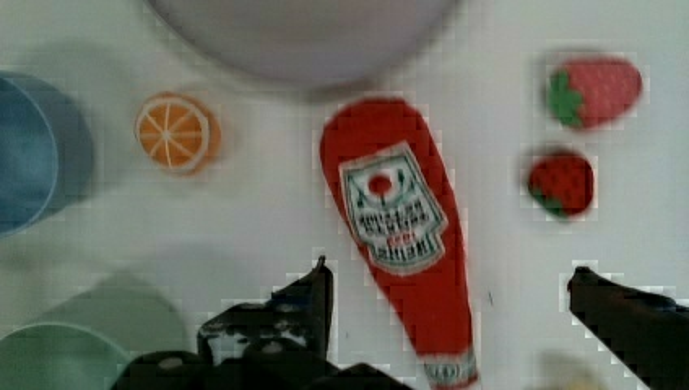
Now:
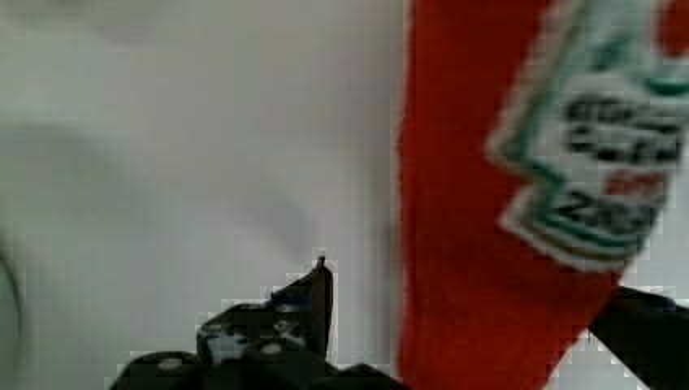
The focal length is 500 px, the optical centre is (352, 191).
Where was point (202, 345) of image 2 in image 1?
on the gripper
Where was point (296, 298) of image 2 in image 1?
on the gripper
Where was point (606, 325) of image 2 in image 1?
on the gripper
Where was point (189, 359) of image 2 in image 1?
on the gripper
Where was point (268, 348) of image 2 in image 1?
on the gripper
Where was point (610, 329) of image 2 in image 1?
on the gripper
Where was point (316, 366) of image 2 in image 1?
on the gripper
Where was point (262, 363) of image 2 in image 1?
on the gripper
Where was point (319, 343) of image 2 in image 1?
on the gripper
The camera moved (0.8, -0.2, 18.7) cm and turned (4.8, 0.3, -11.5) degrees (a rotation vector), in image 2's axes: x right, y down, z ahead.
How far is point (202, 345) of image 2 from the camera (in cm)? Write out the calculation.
In image 1: it moves with the camera, so can't triangulate
Estimated depth ≈ 10.5 cm
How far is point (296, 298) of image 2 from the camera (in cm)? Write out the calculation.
In image 1: it moves with the camera, so can't triangulate
Estimated depth ≈ 13.0 cm
